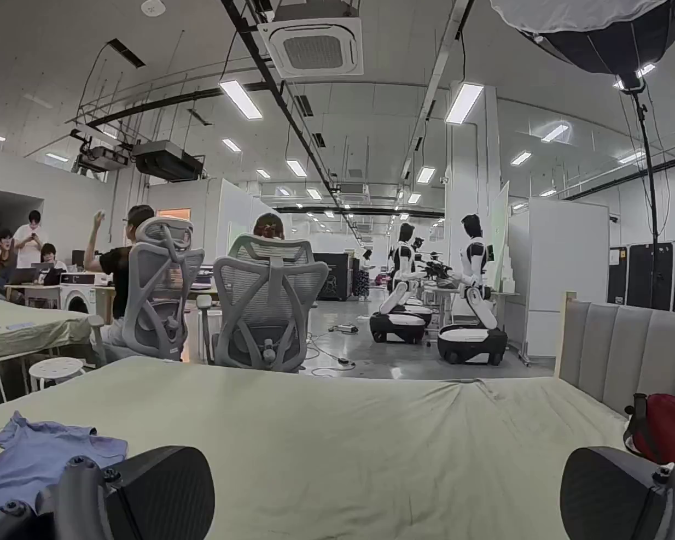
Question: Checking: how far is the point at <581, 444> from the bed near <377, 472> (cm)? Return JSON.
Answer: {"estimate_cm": 53}

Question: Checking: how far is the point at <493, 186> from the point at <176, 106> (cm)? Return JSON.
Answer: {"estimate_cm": 744}

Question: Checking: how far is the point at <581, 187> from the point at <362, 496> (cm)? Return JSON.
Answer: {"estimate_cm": 893}

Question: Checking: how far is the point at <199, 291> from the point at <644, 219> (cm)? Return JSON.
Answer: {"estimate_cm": 795}

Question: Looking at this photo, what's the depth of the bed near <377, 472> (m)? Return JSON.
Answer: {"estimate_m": 0.56}

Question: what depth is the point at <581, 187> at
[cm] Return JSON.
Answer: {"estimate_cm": 627}

